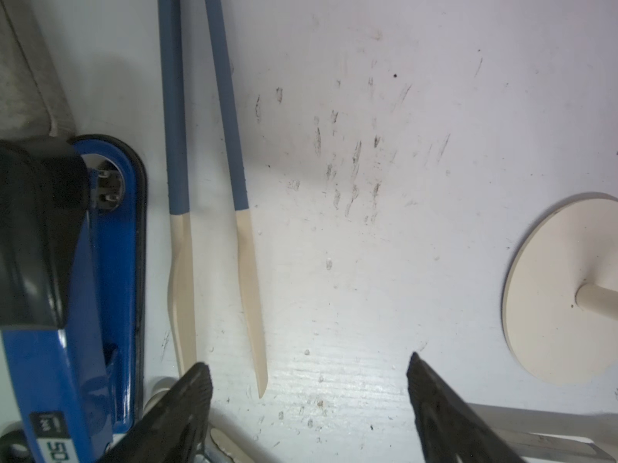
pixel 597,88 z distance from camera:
0.180m
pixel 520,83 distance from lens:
0.170m
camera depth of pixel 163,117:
0.139m
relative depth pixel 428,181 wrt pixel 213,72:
0.030m
